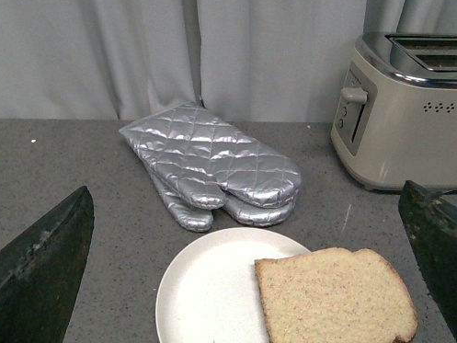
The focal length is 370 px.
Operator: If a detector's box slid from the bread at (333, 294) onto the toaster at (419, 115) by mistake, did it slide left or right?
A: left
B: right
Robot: B
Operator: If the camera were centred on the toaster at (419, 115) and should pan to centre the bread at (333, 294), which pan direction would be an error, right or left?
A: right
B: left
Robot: A
